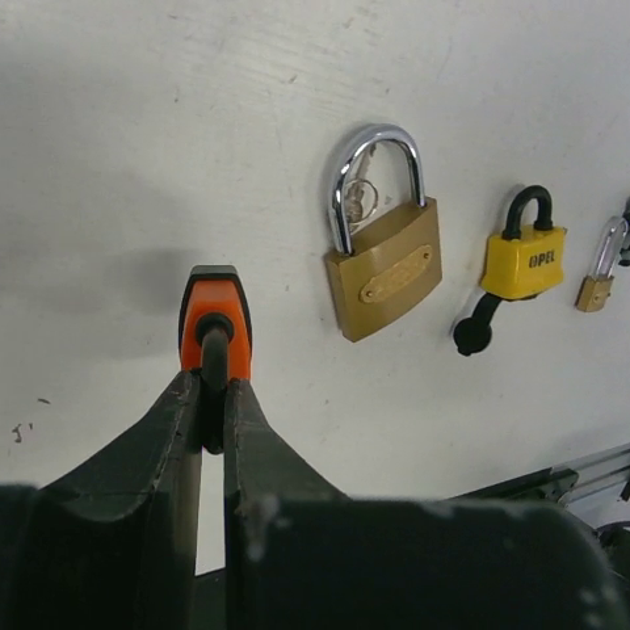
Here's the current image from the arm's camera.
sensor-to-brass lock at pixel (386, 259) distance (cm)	27
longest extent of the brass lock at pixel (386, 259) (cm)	10
